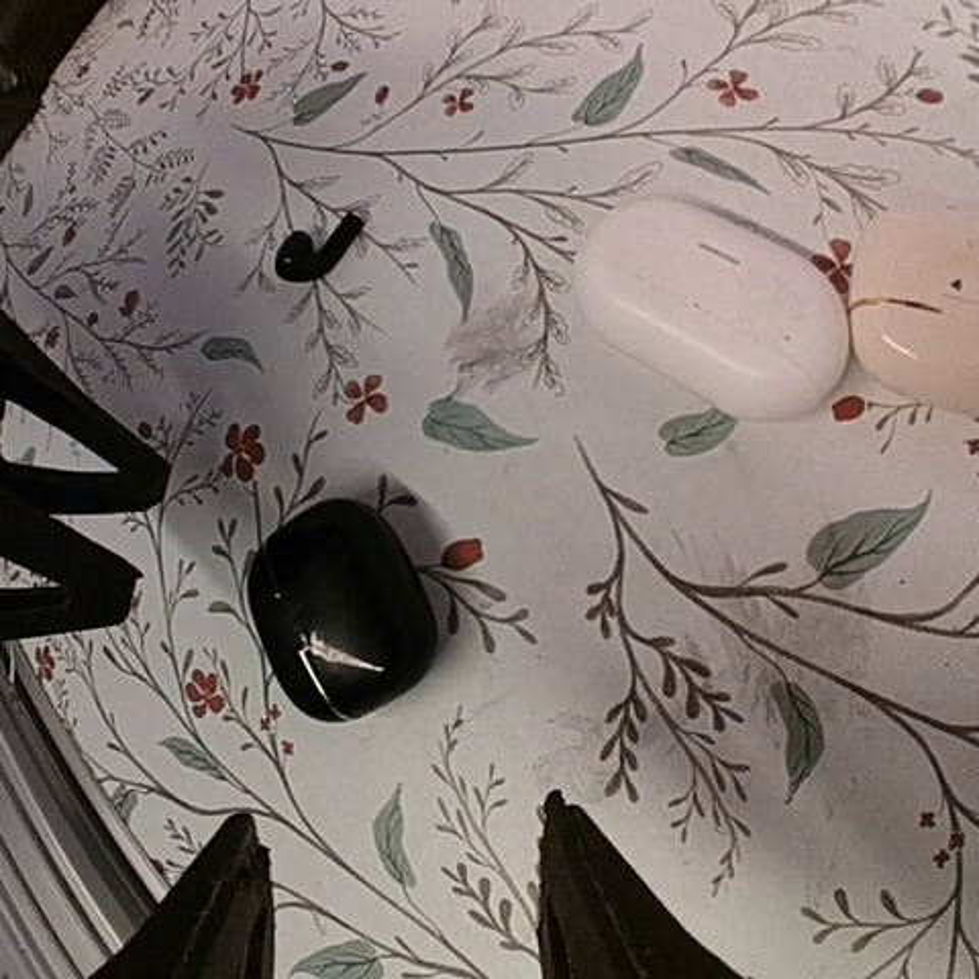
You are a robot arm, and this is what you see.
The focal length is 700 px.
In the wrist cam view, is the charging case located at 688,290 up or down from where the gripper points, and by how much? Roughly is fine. 3 in up
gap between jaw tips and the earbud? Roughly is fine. 7 in
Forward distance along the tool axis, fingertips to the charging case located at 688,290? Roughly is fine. 3 in
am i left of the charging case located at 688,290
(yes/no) Yes
